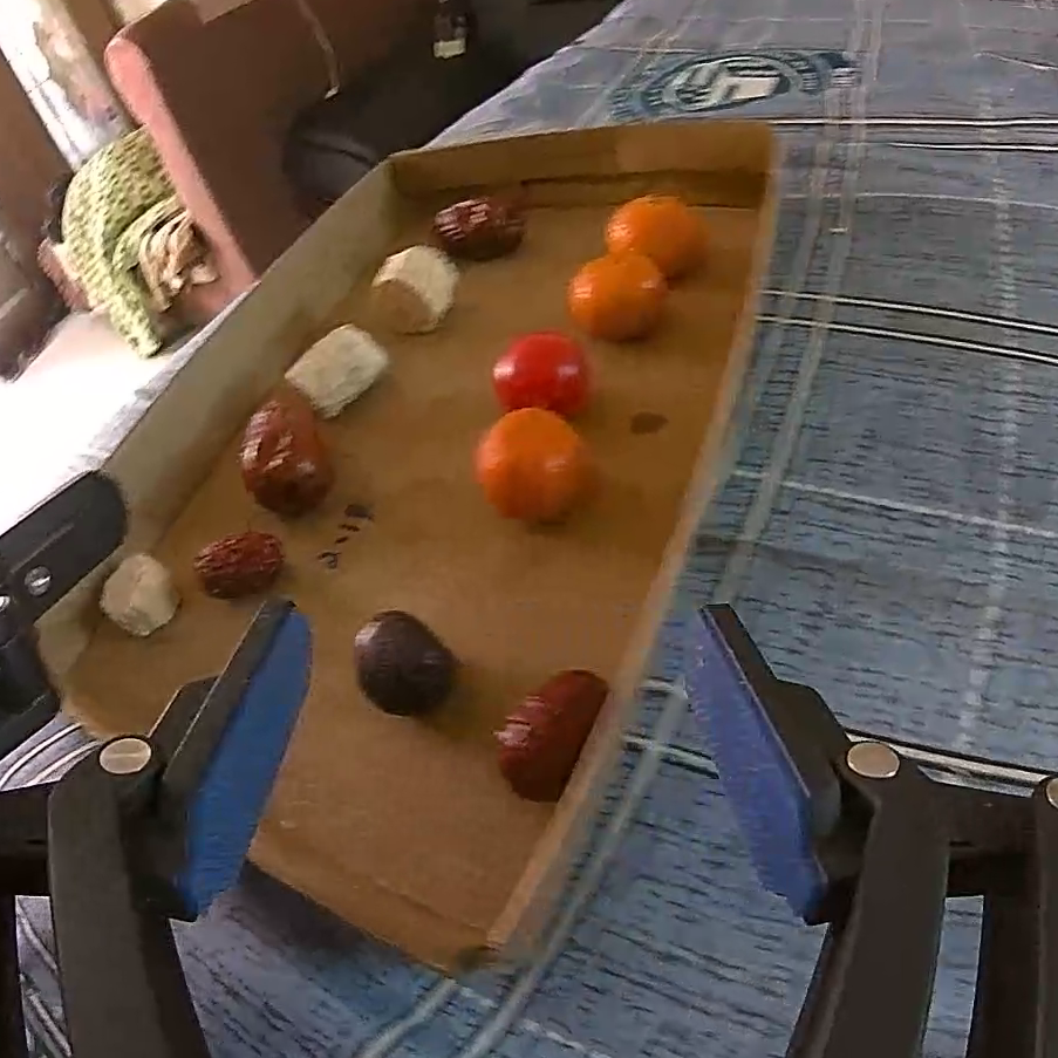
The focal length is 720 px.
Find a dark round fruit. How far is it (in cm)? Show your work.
Position in the image: (403, 663)
Edges: (362, 626), (442, 707)
Span in pixels = sqrt((442 - 362)^2 + (707 - 626)^2) = 114 px
Real span ≈ 2.8 cm
Distance = focal length * real span / span in pixels = 720 * 2.8 / 114 = 17.7 cm
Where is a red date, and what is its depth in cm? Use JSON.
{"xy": [550, 731], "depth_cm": 14.6}
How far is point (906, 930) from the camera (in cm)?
4.5
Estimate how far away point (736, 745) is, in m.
0.09
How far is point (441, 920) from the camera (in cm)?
13.3
